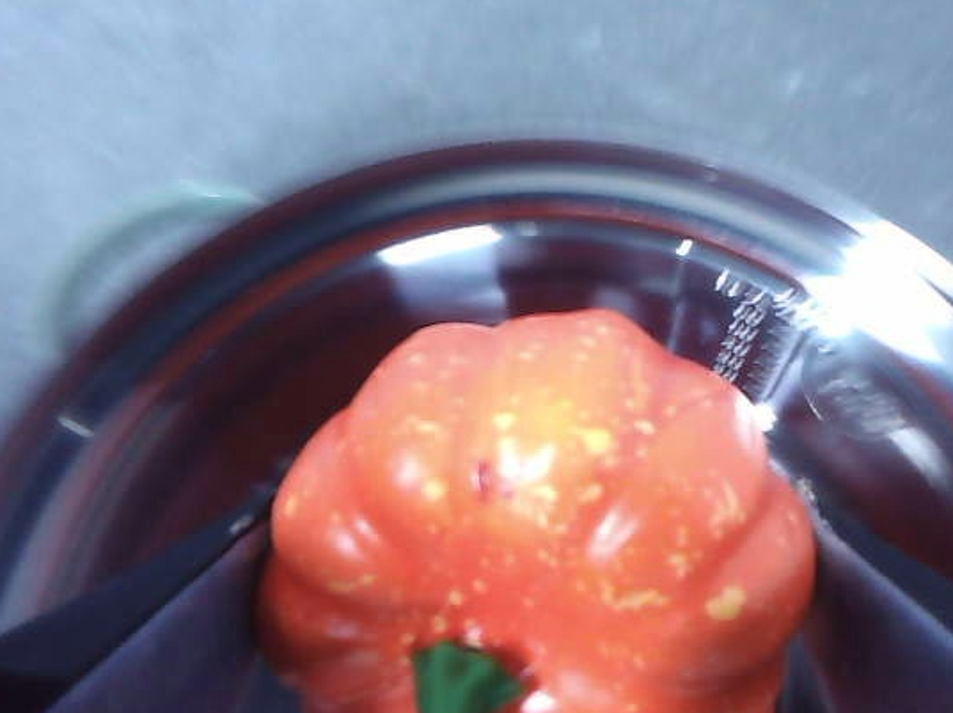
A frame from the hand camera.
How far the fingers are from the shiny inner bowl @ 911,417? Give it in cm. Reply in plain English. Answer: Close to 10.3 cm.
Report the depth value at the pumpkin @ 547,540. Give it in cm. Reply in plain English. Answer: About 9.3 cm.
